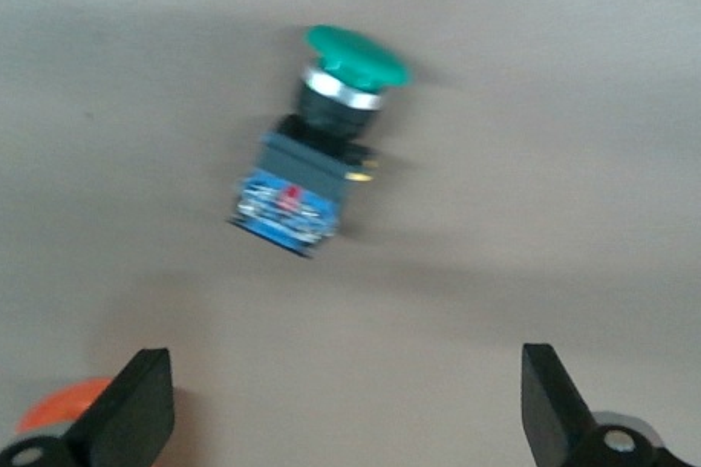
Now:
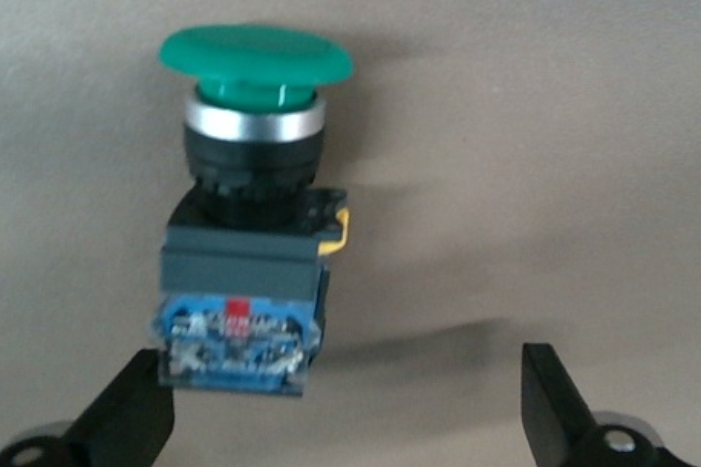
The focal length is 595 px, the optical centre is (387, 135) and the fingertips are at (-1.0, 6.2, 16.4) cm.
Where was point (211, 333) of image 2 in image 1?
[271, 201]
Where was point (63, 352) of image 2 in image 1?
[163, 187]
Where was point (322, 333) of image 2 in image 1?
[337, 226]
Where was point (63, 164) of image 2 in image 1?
[212, 74]
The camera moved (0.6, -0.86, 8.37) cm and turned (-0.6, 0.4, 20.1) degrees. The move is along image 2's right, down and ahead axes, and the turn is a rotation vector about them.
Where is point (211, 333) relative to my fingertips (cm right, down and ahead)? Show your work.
In image 1: (271, 201)
Lens distortion: small
With the camera's turn undone = (271, 201) rotated by (0.6, -0.4, -20.1) degrees = (296, 231)
Disparity in y = 231 - 333 = -102 px
Pixels from centre = 231 - 135 = 96 px
Depth = (focal length * move down - pixels from centre * move ahead) / disparity = (595 * (-0.86) - 96 * 8.37) / (-102) = (-511.7 - 803.52) / (-102) = -1315.22 / (-102) = 12.9 cm
Right of the camera = (x - centre x) * depth / focal length = (211 - 387) * 12.9 / 595 = -3.8 cm
Down from the camera = (y - centre y) * depth / focal length = (333 - 135) * 12.9 / 595 = 4.3 cm
Offset = (right, down, depth) - fingertips = (-3.8, 4.3, 12.9) - (-1.0, 6.2, 16.4) = (-2.8, -1.9, -3.5) cm
Between the fingers? no
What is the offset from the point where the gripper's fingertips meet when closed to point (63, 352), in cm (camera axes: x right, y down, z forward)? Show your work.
In image 1: (163, 187)
Lens distortion: small
With the camera's turn undone = (163, 187) rotated by (0.6, -0.4, -20.1) degrees = (189, 256)
Disparity in x = 189 - 63 = 126 px
Pixels from centre = 189 - 387 = -198 px
Depth = (focal length * move right - pixels from centre * move ahead) / disparity = (595 * 0.6 - (-198) * 8.37) / 126 = (357 - (-1657.26)) / 126 = 2014.26 / 126 = 16.0 cm
Right of the camera = (x - centre x) * depth / focal length = (63 - 387) * 16.0 / 595 = -8.7 cm
Down from the camera = (y - centre y) * depth / focal length = (352 - 135) * 16.0 / 595 = 5.8 cm
Offset = (right, down, depth) - fingertips = (-8.7, 5.8, 16.0) - (-1.0, 6.2, 16.4) = (-7.7, -0.4, -0.4) cm
Between the fingers? no
